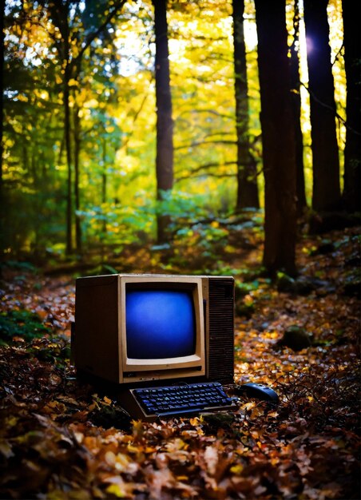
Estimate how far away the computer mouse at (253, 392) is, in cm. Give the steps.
Endpoints: (234, 387), (278, 397)
Physical size ≈ 33.5 cm
Size in the image = √((278 - 234)² + (397 - 387)²) = 45 px
Focal length ≈ 470 px
Depth = focal length · physical size / size in the image = 470 · 33.5 / 45 = 349.9 cm
